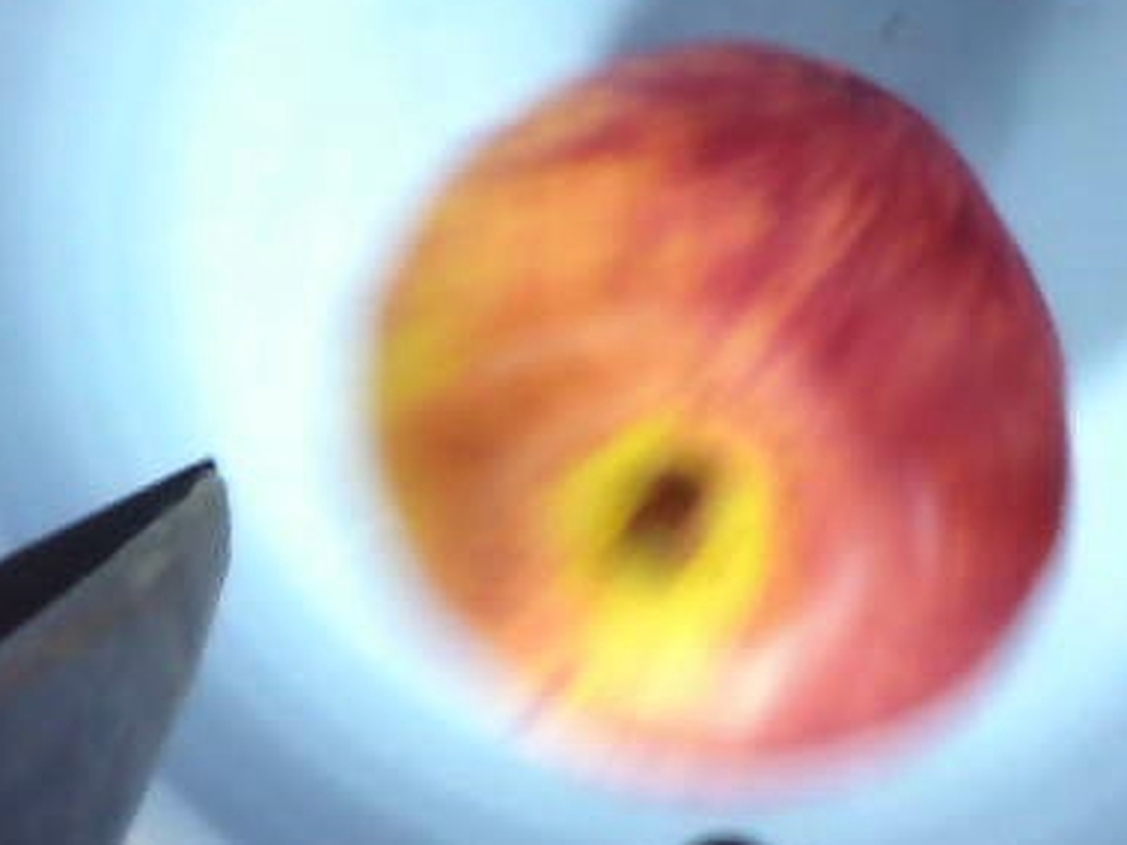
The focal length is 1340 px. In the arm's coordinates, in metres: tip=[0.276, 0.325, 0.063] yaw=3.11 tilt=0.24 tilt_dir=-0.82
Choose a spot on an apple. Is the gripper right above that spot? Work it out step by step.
Apple: at (730, 483)
Where the gripper would land: (706, 498)
Error right in the picture: about 0.005 m
Error up in the picture: about 0.008 m
Picture right, in the arm's axes = (cos(yaw), sin(yaw)) = (cos(3.11), sin(3.11)) = (-1.000, 0.032)
Picture up, in the arm's axes = (-sin(yaw), cos(yaw)) = (-0.032, -1.000)
Move = error right * picture right + error up * picture up = 0.005 * (-1.000, 0.032) + 0.008 * (-0.032, -1.000) = (-0.005, -0.008) m
Target = tip + move = (0.276, 0.325) + (-0.005, -0.008) = (0.271, 0.317) m
Length of the move = sqrt((-0.005)^2 + (-0.008)^2) = 0.009 m
Lined up (within 0.02 m)? 0.009 < 0.02, so yes
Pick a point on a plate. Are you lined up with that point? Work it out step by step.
Plate: at (123, 126)
Where the gripper would land: (706, 498)
Error right in the picture: about -0.091 m
Error up in the picture: about 0.028 m
Picture right, in the arm's axes = (cos(yaw), sin(yaw)) = (cos(3.11), sin(3.11)) = (-1.000, 0.032)
Picture up, in the arm's axes = (-sin(yaw), cos(yaw)) = (-0.032, -1.000)
Move = error right * picture right + error up * picture up = -0.091 * (-1.000, 0.032) + 0.028 * (-0.032, -1.000) = (0.090, -0.031) m
Target = tip + move = (0.276, 0.325) + (0.090, -0.031) = (0.366, 0.294) m
Length of the move = sqrt(0.090^2 + (-0.031)^2) = 0.095 m
Lined up (within 0.02 m)? 0.095 >= 0.02, so no
